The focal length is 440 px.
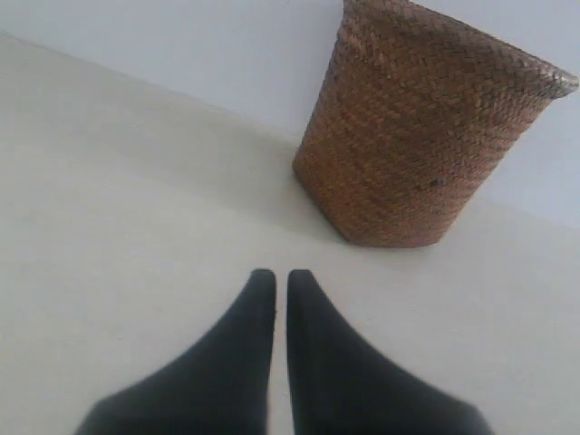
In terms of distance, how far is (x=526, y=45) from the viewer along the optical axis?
2.041 ft

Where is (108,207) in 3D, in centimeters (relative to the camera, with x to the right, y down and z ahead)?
(-16.6, 0.9, 41.3)

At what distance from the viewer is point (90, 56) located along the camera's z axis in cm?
63.5

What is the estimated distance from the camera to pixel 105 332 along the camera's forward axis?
0.309m

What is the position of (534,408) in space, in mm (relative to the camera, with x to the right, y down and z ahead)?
(218, 187, 399)

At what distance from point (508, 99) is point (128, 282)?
14.26 inches

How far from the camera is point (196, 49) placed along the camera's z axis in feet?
2.057

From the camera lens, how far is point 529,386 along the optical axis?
1.384 feet

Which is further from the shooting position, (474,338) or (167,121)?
(167,121)

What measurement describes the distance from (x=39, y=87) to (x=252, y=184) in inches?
11.09

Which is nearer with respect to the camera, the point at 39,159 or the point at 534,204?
the point at 39,159

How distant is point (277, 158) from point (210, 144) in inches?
3.77

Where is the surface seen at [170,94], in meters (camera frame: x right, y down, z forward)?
(-0.173, -0.151, 0.660)

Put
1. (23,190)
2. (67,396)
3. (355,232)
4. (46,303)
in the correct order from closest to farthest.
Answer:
(67,396) → (46,303) → (23,190) → (355,232)

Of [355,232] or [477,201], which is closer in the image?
[355,232]

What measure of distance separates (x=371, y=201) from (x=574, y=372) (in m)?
0.269

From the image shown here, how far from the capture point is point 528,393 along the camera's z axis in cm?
41.3

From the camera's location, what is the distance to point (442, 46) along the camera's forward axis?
0.385 meters

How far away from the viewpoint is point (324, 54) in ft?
2.068

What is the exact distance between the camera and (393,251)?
53.1cm

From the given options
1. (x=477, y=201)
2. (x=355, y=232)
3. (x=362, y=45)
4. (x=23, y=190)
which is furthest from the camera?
(x=477, y=201)

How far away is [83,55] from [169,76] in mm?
119

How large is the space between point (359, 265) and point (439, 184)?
12.2 cm
